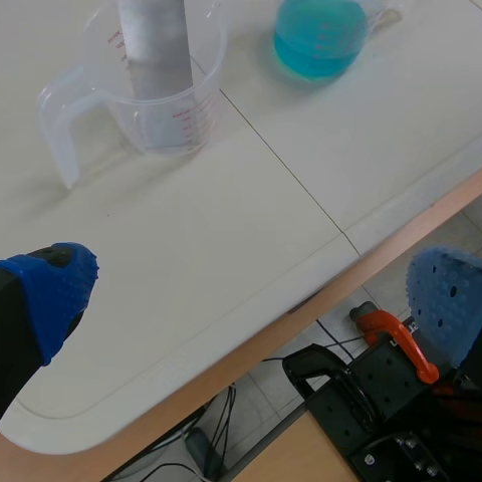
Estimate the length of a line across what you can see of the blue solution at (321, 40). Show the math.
Physical span ≈ 7.4 cm
Edge pixels: (274, 40), (366, 40)
Span in the image = 366 - 274 = 92 px
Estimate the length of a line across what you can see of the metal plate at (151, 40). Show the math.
Physical span ≈ 4.3 cm
Edge pixels: (125, 50), (188, 43)
Span in the image = √((188 - 125)² + (50 - 43)²) = 63 px
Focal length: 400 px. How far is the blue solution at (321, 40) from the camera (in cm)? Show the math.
Depth = focal length × physical span / span in the image = 400 × 7.4 / 92 = 32.2 cm
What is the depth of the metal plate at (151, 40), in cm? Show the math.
Depth = focal length × physical span / span in the image = 400 × 4.3 / 63 = 27.3 cm
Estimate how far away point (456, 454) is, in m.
0.35
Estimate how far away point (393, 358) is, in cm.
46.7
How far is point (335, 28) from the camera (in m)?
0.29
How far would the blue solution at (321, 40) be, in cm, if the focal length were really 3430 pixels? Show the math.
Depth = focal length × physical span / span in the image = 3430 × 7.4 / 92 = 275.9 cm
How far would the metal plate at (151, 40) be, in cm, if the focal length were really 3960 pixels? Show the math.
Depth = focal length × physical span / span in the image = 3960 × 4.3 / 63 = 270.3 cm
